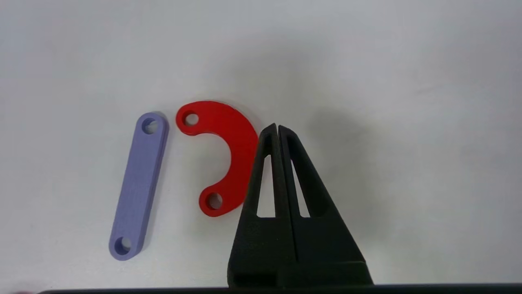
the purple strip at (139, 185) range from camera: 155mm.
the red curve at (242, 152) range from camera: 154mm.
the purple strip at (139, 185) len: 89mm.
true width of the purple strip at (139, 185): 19mm.
